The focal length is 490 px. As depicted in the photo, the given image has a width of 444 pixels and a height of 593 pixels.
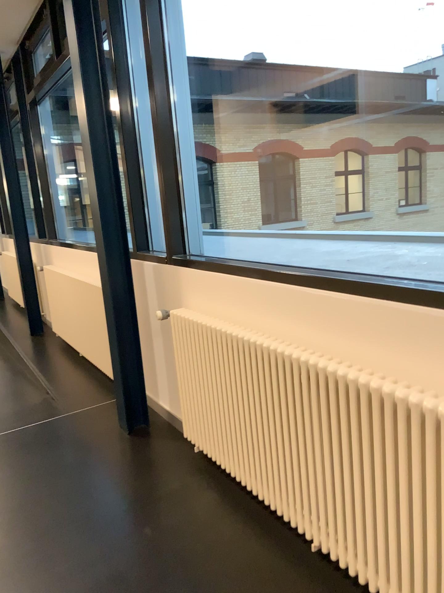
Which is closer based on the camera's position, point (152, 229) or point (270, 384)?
point (270, 384)

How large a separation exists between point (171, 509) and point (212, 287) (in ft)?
3.47

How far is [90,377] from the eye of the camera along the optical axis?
4.19 meters

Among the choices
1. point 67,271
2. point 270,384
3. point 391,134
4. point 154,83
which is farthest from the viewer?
point 391,134

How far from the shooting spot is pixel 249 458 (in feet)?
7.08

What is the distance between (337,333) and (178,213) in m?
1.46

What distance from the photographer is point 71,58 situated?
271cm

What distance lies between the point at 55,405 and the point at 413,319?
9.75 feet

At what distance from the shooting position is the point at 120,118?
311cm

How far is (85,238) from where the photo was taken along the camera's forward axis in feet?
13.9

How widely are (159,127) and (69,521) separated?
2052 mm

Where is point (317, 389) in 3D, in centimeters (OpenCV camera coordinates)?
(33, 34, 167)

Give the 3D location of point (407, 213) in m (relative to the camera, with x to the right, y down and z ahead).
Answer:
(1.80, -0.74, 4.75)

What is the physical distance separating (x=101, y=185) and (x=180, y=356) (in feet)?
3.67

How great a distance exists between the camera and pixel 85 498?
7.94 feet

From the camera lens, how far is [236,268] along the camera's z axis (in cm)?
221

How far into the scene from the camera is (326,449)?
5.50 feet

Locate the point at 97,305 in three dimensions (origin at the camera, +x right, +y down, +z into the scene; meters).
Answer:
(-0.99, 0.13, 3.90)

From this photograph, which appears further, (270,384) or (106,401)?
(106,401)

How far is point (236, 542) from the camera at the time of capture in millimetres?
2020

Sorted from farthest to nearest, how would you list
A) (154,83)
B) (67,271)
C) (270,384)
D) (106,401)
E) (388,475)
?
(67,271) > (106,401) > (154,83) > (270,384) > (388,475)

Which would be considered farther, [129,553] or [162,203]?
[162,203]

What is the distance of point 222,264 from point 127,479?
1233 mm
